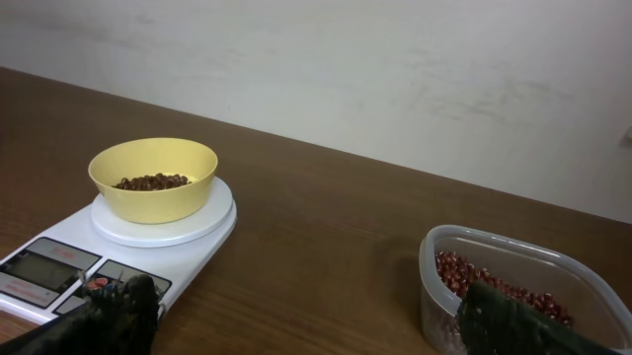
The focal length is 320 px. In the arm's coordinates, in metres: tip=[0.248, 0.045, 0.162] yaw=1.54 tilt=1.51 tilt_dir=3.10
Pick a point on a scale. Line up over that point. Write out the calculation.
Scale: at (106, 246)
Going straight down, the gripper lands: below the image
Gap right in the image ≈ -0.177 m
Gap up in the image ≈ 0.165 m
Image right, in the arm's axes = (cos(yaw), sin(yaw)) = (cos(1.54), sin(1.54)) = (0.031, 1.000)
Image up, in the arm's axes = (-sin(yaw), cos(yaw)) = (-1.000, 0.031)
Move = gap right · image right + gap up · image up = -0.177 · (0.031, 1.000) + 0.165 · (-1.000, 0.031) = (-0.170, -0.172) m
Target = tip + move = (0.248, 0.045) + (-0.170, -0.172) = (0.078, -0.127) m
Distance to move = √((-0.170)² + (-0.172)²) = 0.242 m
Lined up before the move (within 0.02 m)? 0.242 ≥ 0.02, so no
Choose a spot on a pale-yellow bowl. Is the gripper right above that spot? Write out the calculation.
Pale-yellow bowl: at (168, 156)
Going straight down, the gripper lands: below the image
Gap right in the image ≈ -0.161 m
Gap up in the image ≈ 0.276 m
Image right, in the arm's axes = (cos(yaw), sin(yaw)) = (cos(1.54), sin(1.54)) = (0.031, 1.000)
Image up, in the arm's axes = (-sin(yaw), cos(yaw)) = (-1.000, 0.031)
Move = gap right · image right + gap up · image up = -0.161 · (0.031, 1.000) + 0.276 · (-1.000, 0.031) = (-0.281, -0.152) m
Target = tip + move = (0.248, 0.045) + (-0.281, -0.152) = (-0.033, -0.107) m
Distance to move = √((-0.281)² + (-0.152)²) = 0.319 m
Lined up (within 0.02 m)? 0.319 ≥ 0.02, so no
